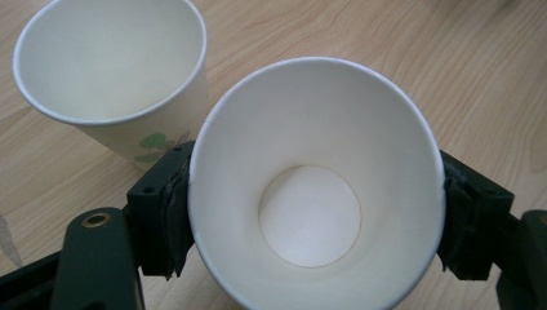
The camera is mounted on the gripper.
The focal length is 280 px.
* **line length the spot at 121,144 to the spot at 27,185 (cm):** 10
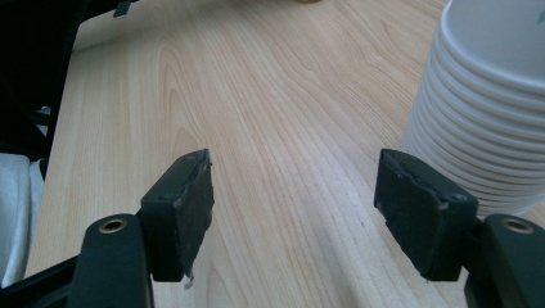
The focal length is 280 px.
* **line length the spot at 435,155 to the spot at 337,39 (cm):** 19
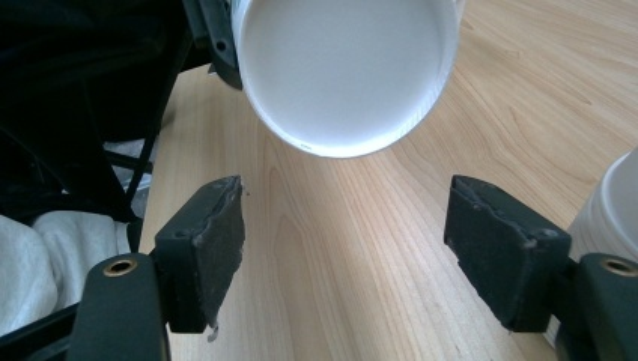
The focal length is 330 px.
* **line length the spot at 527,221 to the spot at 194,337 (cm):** 21
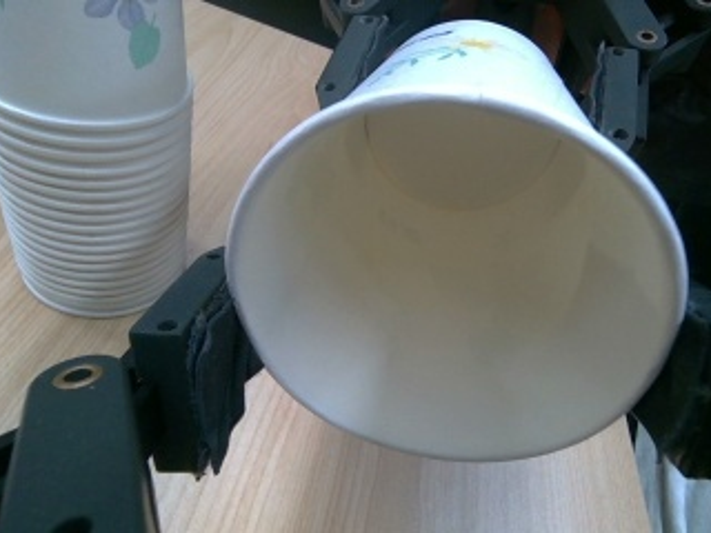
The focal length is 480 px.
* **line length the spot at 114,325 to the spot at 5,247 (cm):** 7
